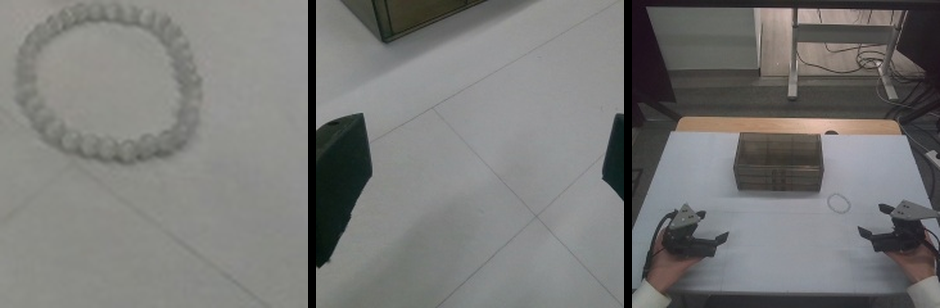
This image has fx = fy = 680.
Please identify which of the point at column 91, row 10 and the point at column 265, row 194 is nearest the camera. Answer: The point at column 265, row 194
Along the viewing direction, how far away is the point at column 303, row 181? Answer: 7.8 in
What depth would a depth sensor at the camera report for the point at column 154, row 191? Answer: 7.4 in
